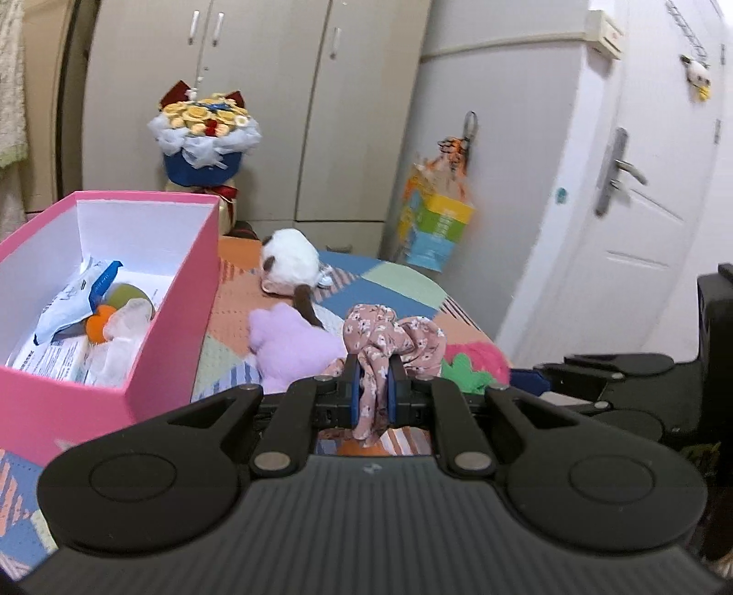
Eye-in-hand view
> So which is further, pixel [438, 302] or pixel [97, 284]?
Pixel [438, 302].
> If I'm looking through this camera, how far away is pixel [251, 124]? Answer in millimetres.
708 mm.
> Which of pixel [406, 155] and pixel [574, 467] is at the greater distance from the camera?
Pixel [406, 155].
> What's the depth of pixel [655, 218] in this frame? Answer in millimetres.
746 mm.
